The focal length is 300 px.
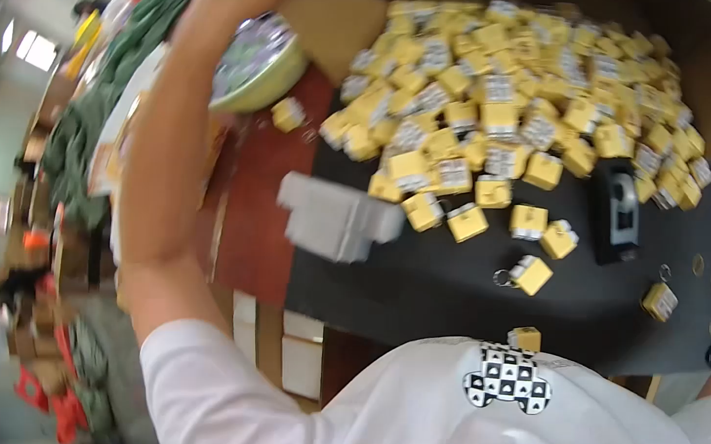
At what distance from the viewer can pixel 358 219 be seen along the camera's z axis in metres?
0.435

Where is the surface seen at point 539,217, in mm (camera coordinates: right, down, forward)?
(246, -5, 351)

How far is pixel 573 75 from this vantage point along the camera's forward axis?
34.3 cm

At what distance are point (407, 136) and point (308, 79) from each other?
1.090ft

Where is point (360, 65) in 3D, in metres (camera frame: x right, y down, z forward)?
(0.003, -0.285, 0.499)

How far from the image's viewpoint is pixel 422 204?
1.345 ft

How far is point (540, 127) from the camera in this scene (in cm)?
33.3

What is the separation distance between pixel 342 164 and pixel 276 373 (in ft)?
2.337

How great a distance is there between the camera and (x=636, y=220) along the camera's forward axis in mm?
287

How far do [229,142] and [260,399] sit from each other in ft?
1.940

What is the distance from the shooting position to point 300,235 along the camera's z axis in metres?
0.474

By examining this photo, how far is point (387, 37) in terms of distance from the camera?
19.13 inches

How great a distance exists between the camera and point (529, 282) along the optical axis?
0.342 meters

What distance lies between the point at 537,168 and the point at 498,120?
0.090 meters

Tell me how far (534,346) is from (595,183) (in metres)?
0.248

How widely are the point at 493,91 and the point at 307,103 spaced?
0.375 m

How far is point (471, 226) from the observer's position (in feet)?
1.265

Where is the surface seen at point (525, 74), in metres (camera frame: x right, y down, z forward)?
(0.262, -0.236, 0.379)
